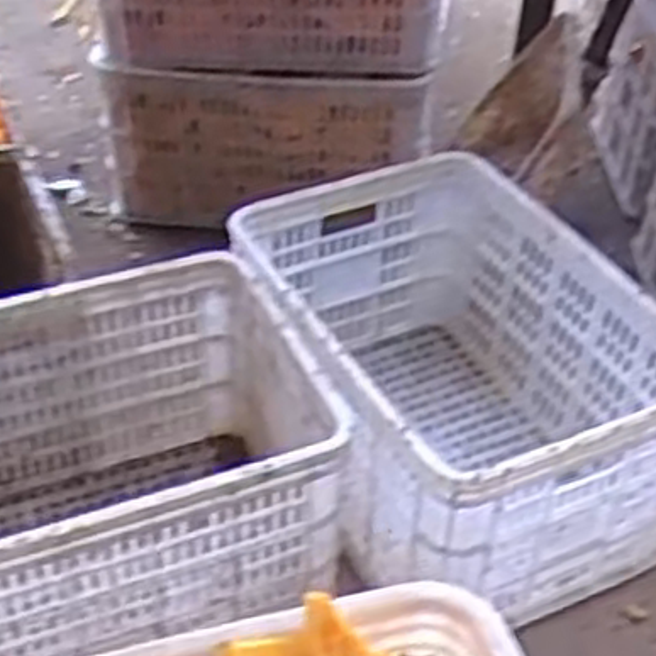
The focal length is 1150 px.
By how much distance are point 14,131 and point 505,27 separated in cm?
129.5

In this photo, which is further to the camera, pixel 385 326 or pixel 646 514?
pixel 385 326

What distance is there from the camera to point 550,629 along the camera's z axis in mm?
1247

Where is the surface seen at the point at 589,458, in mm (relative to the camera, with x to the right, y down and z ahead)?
(250, 126, 1112)

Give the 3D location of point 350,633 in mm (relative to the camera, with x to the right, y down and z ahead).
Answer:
(12, 161, 603)

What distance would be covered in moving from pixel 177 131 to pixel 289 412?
0.788m

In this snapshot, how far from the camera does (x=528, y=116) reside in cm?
200.6

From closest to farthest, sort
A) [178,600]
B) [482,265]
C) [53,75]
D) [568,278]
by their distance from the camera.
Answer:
[178,600], [568,278], [482,265], [53,75]

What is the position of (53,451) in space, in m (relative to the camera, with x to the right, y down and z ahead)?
(-0.347, 0.156, 1.431)

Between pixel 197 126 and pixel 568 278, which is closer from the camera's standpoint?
pixel 568 278

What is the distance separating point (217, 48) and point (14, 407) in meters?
0.749

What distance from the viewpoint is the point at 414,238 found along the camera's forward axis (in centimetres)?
158.6

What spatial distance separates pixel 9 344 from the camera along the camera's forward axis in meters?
1.340

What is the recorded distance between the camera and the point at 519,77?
1956 mm

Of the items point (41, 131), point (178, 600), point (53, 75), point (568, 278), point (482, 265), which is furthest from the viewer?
point (53, 75)

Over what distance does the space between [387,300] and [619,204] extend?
55.4cm

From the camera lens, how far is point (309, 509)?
1136 millimetres

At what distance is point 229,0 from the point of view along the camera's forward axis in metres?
1.841

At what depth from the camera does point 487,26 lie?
2.742m

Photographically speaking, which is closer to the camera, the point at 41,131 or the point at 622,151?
the point at 622,151

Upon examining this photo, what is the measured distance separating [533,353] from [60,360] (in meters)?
0.596

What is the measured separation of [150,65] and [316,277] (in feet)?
1.872

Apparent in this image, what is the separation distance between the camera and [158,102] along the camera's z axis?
1915mm
